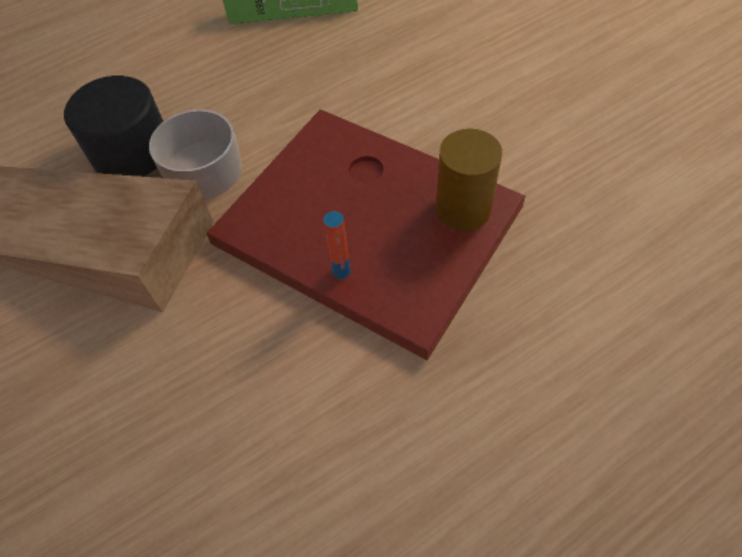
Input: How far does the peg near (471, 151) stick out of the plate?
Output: About 4 centimeters.
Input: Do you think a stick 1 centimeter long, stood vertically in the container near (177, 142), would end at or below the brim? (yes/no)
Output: Yes.
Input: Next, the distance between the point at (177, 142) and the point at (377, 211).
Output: About 11 centimeters.
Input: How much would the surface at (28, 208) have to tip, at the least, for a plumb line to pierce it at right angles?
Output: About 13 degrees.
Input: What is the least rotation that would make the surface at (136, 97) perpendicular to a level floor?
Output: About 90 degrees.
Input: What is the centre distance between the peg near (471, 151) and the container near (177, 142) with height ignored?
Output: About 13 centimeters.
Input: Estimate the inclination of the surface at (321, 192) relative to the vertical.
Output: About 90 degrees.
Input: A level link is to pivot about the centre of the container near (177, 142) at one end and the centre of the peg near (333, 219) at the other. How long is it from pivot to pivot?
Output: About 9 centimeters.
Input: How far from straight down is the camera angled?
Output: About 32 degrees.
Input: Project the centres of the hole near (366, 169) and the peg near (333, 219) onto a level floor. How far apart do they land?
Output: About 6 centimeters.
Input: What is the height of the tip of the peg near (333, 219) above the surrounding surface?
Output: About 4 centimeters.
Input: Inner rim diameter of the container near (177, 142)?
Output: About 4 centimeters.
